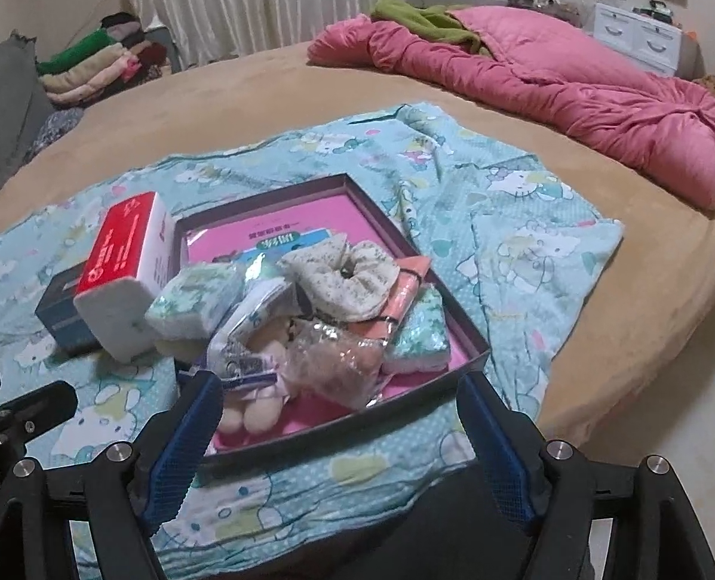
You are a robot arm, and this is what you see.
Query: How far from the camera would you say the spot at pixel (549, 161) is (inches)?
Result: It's 20.1 inches away.
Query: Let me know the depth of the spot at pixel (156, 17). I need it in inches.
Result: 71.2 inches or so.
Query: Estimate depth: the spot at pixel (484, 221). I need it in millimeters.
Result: About 402 millimeters from the camera.
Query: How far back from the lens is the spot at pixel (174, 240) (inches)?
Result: 14.9 inches, roughly.
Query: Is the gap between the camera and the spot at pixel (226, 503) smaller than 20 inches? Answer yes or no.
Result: yes
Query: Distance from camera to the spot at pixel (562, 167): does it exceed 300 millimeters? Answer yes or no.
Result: yes
